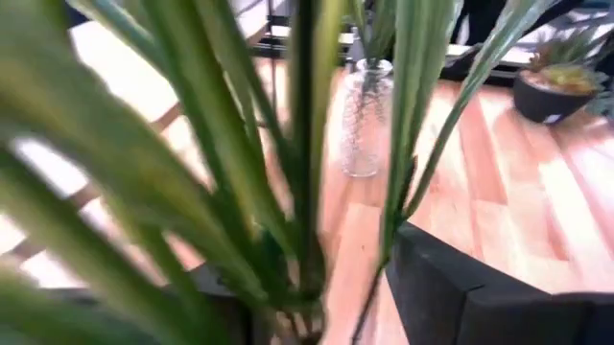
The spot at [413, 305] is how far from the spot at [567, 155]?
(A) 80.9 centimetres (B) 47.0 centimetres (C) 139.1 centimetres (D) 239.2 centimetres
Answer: B
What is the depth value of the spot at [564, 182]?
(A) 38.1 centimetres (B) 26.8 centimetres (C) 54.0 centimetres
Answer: A
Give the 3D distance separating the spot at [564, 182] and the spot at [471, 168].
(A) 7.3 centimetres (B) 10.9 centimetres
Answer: B
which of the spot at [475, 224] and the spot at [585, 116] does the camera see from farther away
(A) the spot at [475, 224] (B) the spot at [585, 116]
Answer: B
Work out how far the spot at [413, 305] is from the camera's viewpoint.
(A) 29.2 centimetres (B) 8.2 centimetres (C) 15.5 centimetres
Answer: B
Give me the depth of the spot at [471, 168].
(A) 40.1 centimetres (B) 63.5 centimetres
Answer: A
